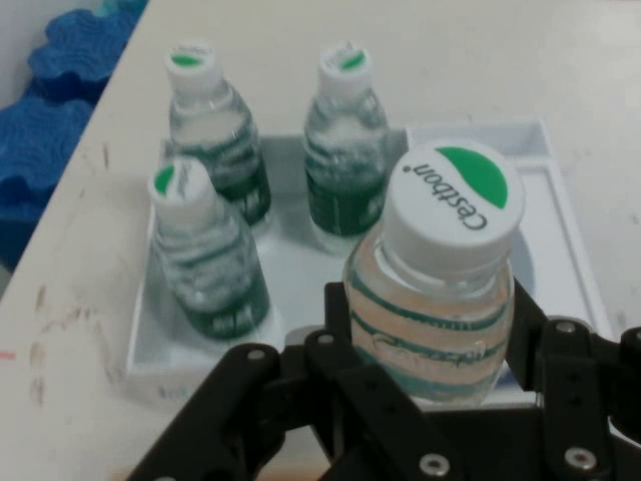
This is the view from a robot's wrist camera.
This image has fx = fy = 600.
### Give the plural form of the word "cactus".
The plural of "cactus" is "cacti", though "cactuses" is also accepted.

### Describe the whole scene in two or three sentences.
A black gripper is at a clear bottle with a white and green cap, close to the camera. Three similar bottles with green labels stand in a white tray on a pale, scuffed tabletop. Something bright blue with a wavy shape is visible at the upper left.

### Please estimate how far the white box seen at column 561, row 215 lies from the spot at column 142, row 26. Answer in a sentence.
The spot at column 142, row 26 lies at a distance from the white box seen at column 561, row 215 of about 503 millimeters.

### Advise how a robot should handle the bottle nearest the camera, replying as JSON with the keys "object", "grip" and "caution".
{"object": "clear plastic bottle with a white cap", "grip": "hold it around the body with light, even pressure", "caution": "avoid squeezing hard, as the thin plastic can dent"}

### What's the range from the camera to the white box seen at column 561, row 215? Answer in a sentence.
The camera sees the white box seen at column 561, row 215 at a depth of 427 millimeters.

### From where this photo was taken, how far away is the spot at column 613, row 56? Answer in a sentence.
Measured from the camera, the spot at column 613, row 56 is 622 millimeters away.

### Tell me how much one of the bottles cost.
I can't tell what a bottle cost from the photo.

